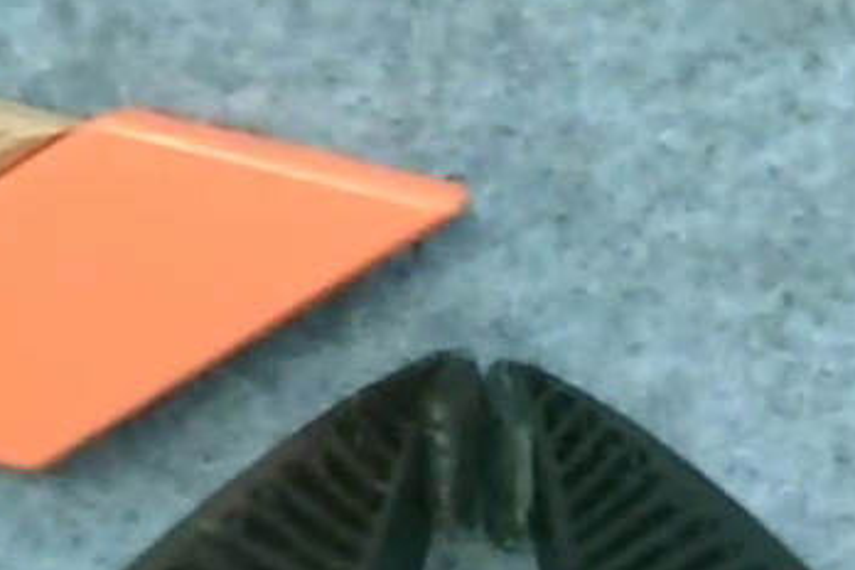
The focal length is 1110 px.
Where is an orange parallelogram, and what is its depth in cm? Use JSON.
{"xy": [89, 261], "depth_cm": 10.2}
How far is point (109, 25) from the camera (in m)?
0.108
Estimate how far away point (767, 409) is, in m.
0.119
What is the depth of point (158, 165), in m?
0.101
